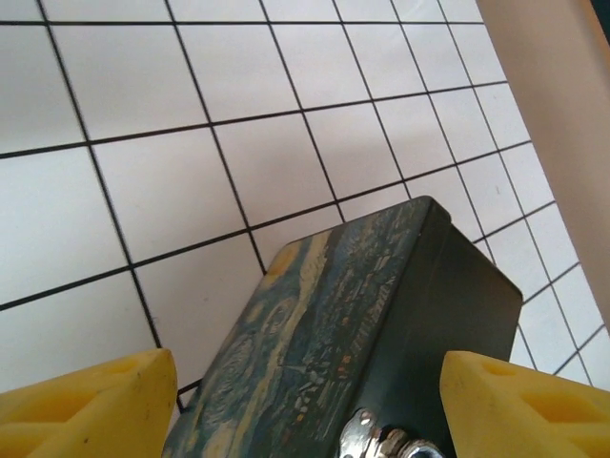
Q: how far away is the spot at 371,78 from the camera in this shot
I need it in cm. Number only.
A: 44
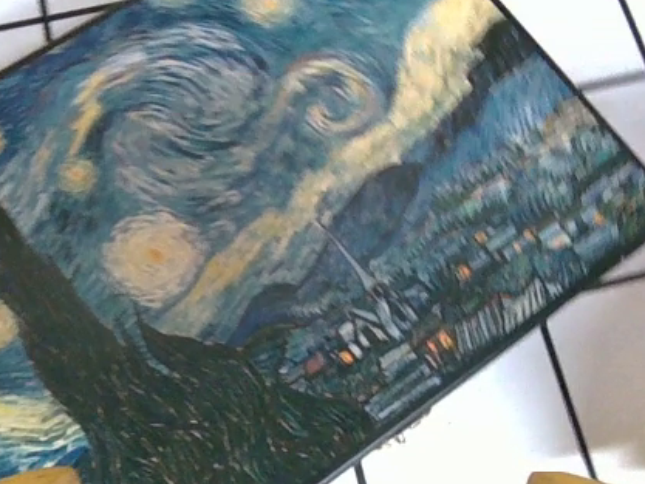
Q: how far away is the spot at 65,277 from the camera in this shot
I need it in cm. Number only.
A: 20
